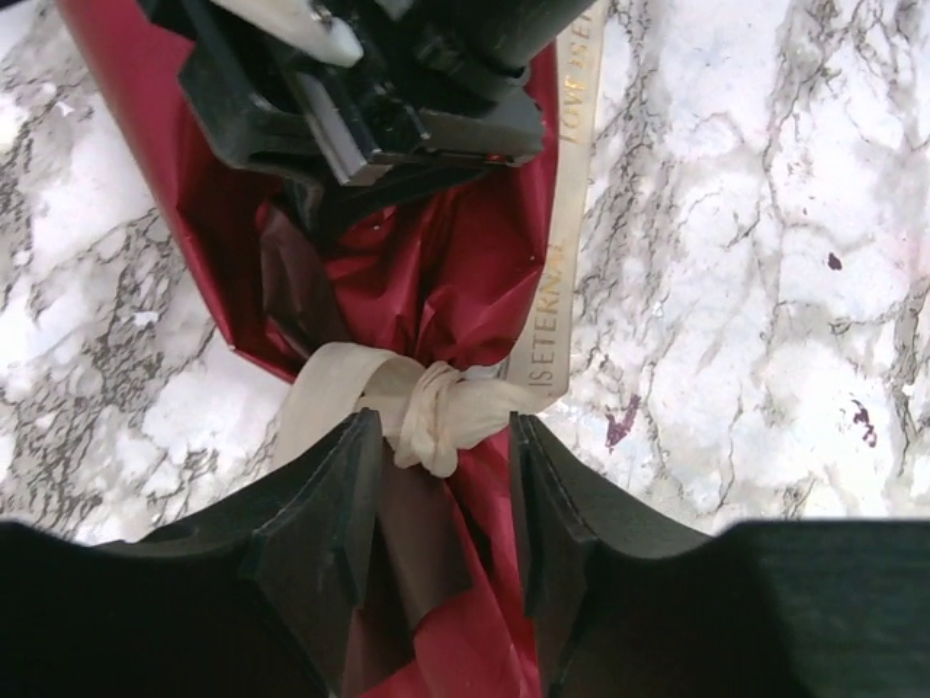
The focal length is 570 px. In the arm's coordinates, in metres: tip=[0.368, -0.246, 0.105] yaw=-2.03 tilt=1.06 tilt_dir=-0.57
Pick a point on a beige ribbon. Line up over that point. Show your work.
Beige ribbon: at (438, 413)
Spot straight below the gripper: (427, 433)
Offset right in the image ≈ 0.005 m
Offset up in the image ≈ 0.007 m
Image right, in the arm's axes = (cos(yaw), sin(yaw)) = (cos(-2.03), sin(-2.03)) = (-0.443, -0.896)
Image up, in the arm's axes = (-sin(yaw), cos(yaw)) = (0.896, -0.443)
Move = offset right × image right + offset up × image up = 0.005 × (-0.443, -0.896) + 0.007 × (0.896, -0.443) = (0.004, -0.008) m
Target = tip + move = (0.368, -0.246) + (0.004, -0.008) = (0.372, -0.254) m
Distance to move = √(0.004² + (-0.008)²) = 0.009 m
Lined up before the move (within 0.02 m)? 0.009 < 0.02, so yes
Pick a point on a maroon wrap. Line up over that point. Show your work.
Maroon wrap: at (430, 279)
Spot straight below the gripper: (427, 433)
Offset right in the image ≈ 0.002 m
Offset up in the image ≈ 0.055 m
Image right, in the arm's axes = (cos(yaw), sin(yaw)) = (cos(-2.03), sin(-2.03)) = (-0.443, -0.896)
Image up, in the arm's axes = (-sin(yaw), cos(yaw)) = (0.896, -0.443)
Move = offset right × image right + offset up × image up = 0.002 × (-0.443, -0.896) + 0.055 × (0.896, -0.443) = (0.048, -0.026) m
Target = tip + move = (0.368, -0.246) + (0.048, -0.026) = (0.416, -0.272) m
Distance to move = √(0.048² + (-0.026)²) = 0.055 m
Lined up before the move (within 0.02 m)? 0.055 ≥ 0.02, so no
